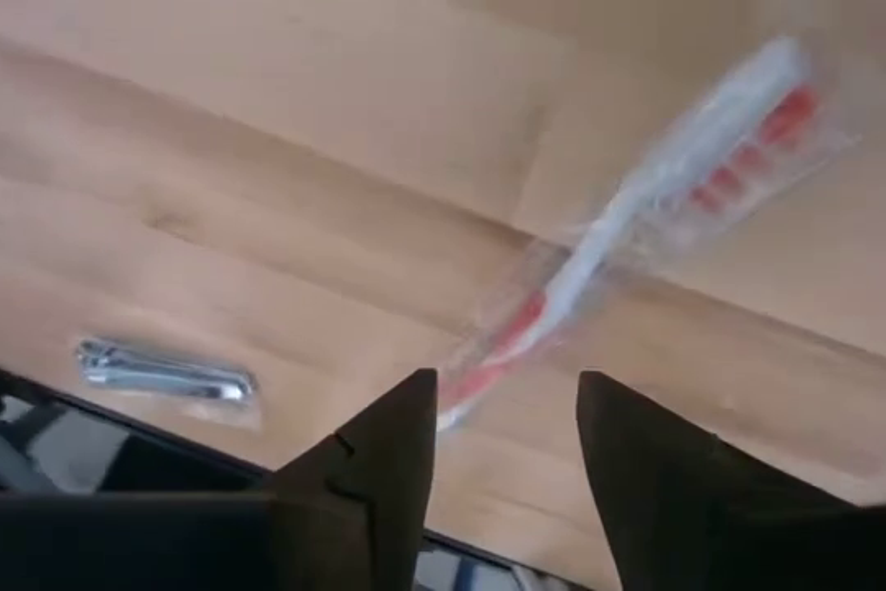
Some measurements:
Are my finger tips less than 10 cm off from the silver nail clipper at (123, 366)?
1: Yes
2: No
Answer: 2
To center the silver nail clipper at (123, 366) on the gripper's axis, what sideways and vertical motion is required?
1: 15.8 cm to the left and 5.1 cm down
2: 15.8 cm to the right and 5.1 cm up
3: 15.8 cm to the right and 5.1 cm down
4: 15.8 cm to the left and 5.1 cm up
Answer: 1
